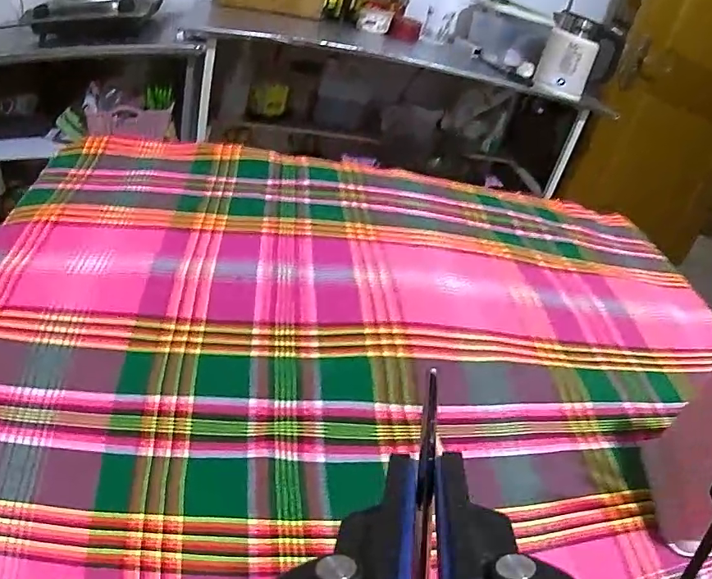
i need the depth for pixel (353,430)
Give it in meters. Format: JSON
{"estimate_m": 0.287}
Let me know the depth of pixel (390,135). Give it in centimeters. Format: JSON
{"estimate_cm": 152.5}
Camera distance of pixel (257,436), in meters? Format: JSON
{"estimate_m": 0.272}
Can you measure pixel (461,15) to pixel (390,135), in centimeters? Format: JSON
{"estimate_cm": 47.1}
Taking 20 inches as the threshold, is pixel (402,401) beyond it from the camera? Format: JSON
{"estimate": false}
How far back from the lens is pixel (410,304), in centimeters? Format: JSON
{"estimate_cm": 38.1}
